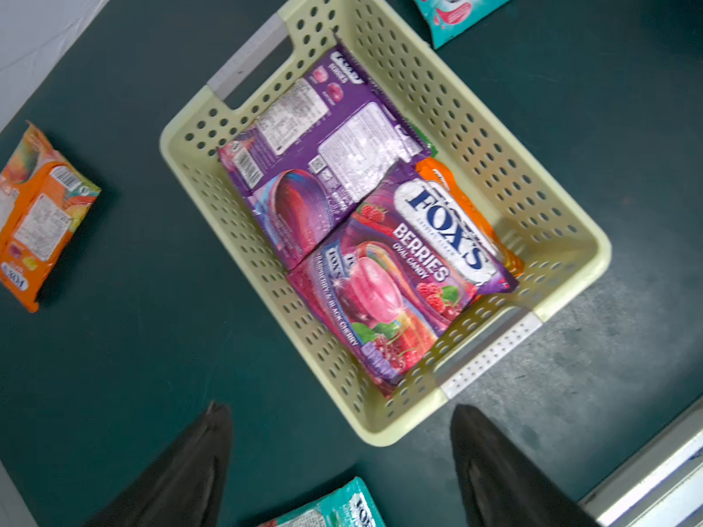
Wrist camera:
> To withdraw sideways from the purple packet near (325, 150), should the gripper move to the left or to the right?
A: left B: right
B
> Is it at most 0.4 m in a straight line from the gripper's fingertips to the buried orange packet near (465, 201)?
A: No B: Yes
B
> Advancing 0.1 m: do the gripper fingertips pass the purple packet near (325, 150)?
A: Yes B: No
B
